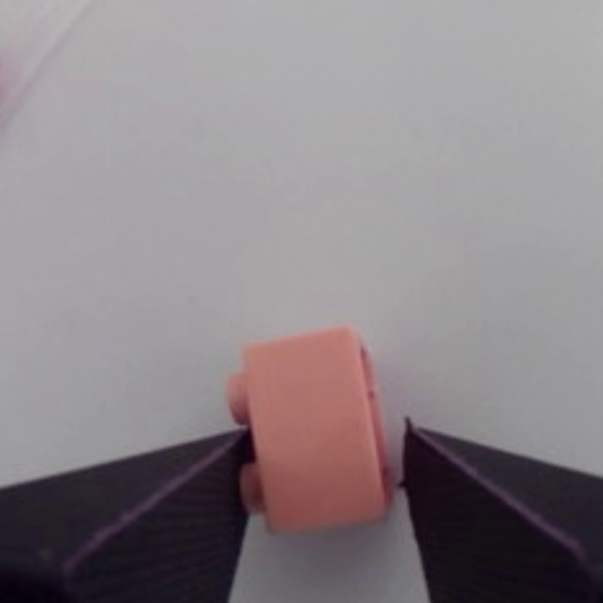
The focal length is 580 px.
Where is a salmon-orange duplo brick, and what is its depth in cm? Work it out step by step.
Pixel: (313, 426)
Edge pixels: (289, 336), (330, 527)
Size in the image = sqrt((330 - 289)**2 + (527 - 336)**2) = 195 px
True size ~ 3.2 cm
Distance = focal length * true size / size in the image = 580 * 3.2 / 195 = 9.5 cm
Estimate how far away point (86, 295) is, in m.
0.136
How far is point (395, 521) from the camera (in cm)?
11.2
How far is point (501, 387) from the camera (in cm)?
11.5
